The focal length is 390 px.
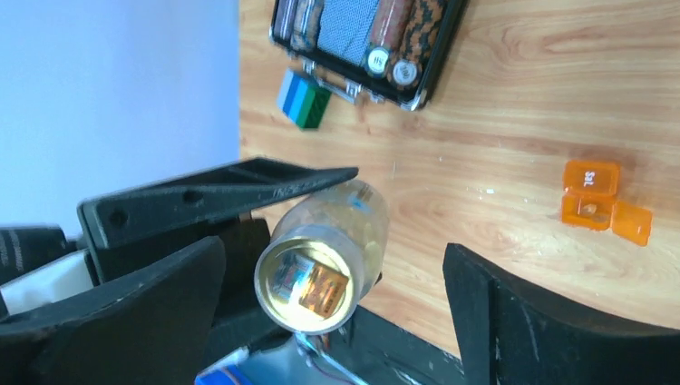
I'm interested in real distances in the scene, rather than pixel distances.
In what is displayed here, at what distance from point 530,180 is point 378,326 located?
0.993 ft

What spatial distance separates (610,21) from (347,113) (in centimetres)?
32.0

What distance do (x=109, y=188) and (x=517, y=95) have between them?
0.665 m

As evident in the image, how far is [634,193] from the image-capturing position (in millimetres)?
324

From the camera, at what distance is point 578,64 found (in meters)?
0.343

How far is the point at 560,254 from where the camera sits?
1.218 ft

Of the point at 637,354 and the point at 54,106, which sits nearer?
the point at 637,354

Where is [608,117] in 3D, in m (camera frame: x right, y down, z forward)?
(0.233, -0.065, 0.331)

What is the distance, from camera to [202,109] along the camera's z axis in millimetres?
771

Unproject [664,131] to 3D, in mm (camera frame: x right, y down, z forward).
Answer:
(261, -49, 305)

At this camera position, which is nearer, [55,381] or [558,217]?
[55,381]

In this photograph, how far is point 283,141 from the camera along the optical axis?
26.51 inches

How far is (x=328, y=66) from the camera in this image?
1.684 ft

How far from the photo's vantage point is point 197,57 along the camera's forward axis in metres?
0.742

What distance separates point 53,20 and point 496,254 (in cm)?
70.0

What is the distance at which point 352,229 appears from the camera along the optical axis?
0.158 meters

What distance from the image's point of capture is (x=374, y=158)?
1.732 ft

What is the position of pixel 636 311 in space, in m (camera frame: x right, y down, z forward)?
(0.261, 0.105, 0.332)

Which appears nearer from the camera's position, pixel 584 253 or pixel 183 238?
pixel 183 238

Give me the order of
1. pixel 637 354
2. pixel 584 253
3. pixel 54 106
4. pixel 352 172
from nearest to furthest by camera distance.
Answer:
pixel 637 354, pixel 352 172, pixel 584 253, pixel 54 106

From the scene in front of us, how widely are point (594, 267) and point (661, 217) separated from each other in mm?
70

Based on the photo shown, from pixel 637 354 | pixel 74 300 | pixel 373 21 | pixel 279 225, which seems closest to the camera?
pixel 637 354

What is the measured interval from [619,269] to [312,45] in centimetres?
44.7
